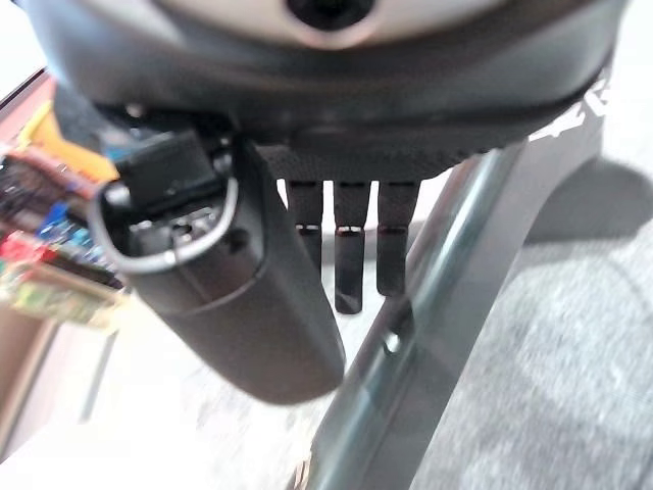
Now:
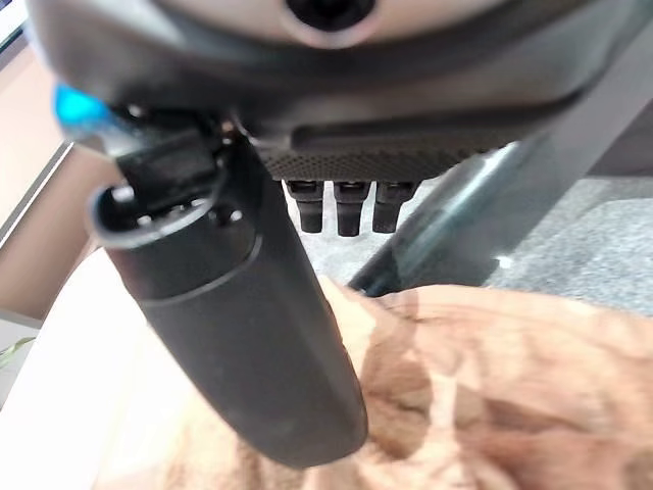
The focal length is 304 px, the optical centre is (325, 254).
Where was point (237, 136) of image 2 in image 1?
on the gripper
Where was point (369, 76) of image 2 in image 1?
on the gripper
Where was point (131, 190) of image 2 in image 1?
on the gripper
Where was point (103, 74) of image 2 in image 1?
on the gripper
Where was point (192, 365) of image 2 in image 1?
on the gripper
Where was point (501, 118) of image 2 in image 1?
on the gripper
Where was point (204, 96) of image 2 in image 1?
on the gripper
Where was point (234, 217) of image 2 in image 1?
moved
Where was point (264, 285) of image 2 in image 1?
on the gripper
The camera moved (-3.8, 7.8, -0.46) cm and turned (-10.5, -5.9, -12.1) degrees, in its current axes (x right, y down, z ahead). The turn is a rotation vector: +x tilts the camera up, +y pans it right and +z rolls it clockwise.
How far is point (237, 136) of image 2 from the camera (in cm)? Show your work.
In image 1: it moves with the camera, so can't triangulate
Depth by eye ≈ 6.1 cm
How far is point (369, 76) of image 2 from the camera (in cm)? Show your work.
In image 1: it moves with the camera, so can't triangulate
Depth by eye ≈ 4.4 cm
